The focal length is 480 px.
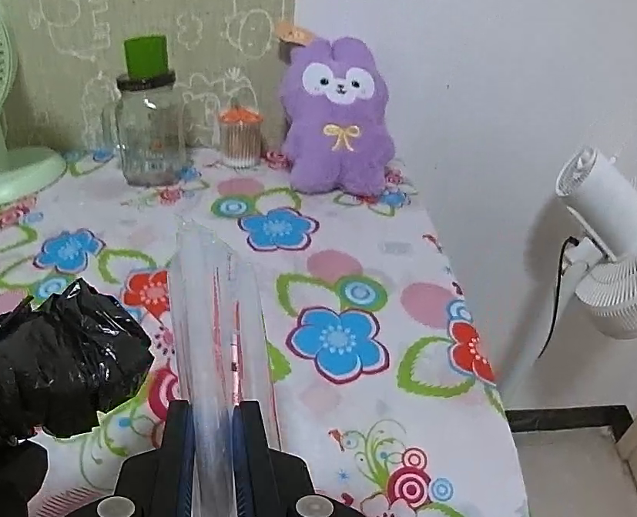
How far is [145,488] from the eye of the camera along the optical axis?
3.21 inches

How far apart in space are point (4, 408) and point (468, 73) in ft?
2.360

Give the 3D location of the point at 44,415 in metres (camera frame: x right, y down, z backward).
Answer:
(-0.076, 0.044, -0.112)

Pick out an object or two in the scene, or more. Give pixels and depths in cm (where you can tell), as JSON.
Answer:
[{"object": "clear plastic bag", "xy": [215, 324]}, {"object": "purple plush toy", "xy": [337, 115], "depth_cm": 56.3}]

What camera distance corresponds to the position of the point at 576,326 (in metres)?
0.979

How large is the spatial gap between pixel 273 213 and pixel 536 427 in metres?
1.067

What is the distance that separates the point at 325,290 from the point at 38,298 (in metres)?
0.263

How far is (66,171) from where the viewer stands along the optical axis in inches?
23.95

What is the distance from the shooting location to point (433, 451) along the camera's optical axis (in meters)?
0.295

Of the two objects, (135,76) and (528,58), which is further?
(528,58)

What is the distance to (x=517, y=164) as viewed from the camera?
2.445 feet

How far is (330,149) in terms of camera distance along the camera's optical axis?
56.2 centimetres

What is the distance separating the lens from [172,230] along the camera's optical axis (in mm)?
488

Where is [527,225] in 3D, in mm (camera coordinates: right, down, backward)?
(385, -65, -809)

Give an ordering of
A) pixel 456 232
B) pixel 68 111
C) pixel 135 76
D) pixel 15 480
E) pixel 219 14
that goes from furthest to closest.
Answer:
pixel 456 232 → pixel 68 111 → pixel 219 14 → pixel 135 76 → pixel 15 480

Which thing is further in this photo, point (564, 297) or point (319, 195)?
point (564, 297)

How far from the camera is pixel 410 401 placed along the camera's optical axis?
329mm

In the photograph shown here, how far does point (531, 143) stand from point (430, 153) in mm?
185
